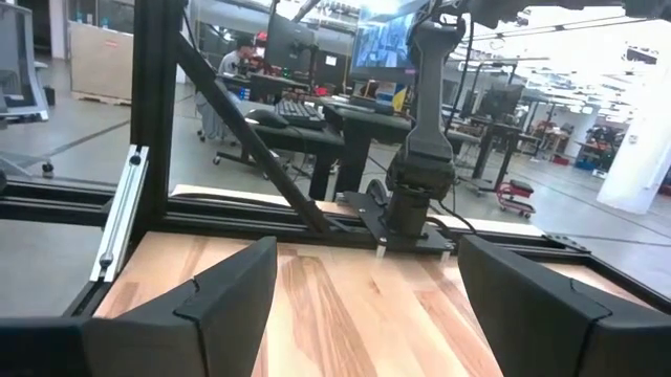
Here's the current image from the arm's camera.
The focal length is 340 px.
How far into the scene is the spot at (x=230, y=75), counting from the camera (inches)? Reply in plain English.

From the viewpoint of this photo, the spot at (x=230, y=75) is 127.5 inches away.

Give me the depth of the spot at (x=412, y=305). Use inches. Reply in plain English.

The spot at (x=412, y=305) is at a depth of 15.3 inches.

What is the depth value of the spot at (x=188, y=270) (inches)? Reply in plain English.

The spot at (x=188, y=270) has a depth from the camera of 14.3 inches.

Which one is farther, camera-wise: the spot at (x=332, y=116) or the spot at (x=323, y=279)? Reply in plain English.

Of the pair the spot at (x=332, y=116) and the spot at (x=323, y=279), the one farther out is the spot at (x=332, y=116).

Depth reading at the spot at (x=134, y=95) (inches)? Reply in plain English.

The depth at the spot at (x=134, y=95) is 14.3 inches.

